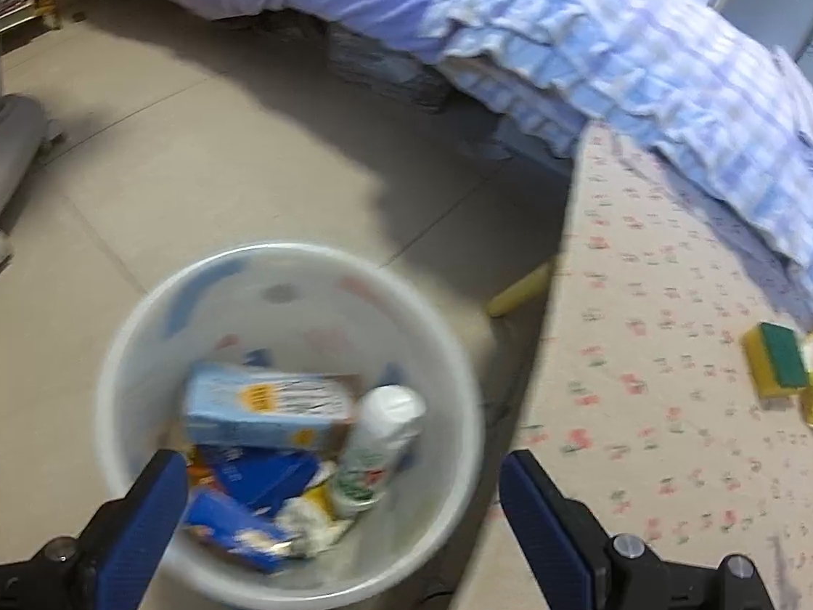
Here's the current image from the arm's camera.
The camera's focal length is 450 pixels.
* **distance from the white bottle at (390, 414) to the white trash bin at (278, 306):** 9.8 cm
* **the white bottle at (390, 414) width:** 3.3 cm
